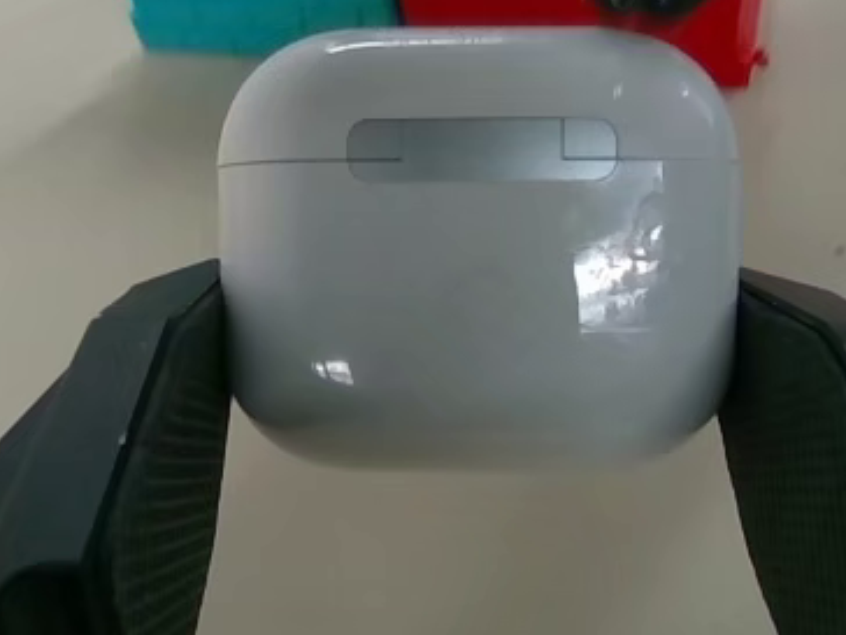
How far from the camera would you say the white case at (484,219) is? Approximately 8.6 cm
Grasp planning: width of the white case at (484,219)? Approximately 5.1 cm
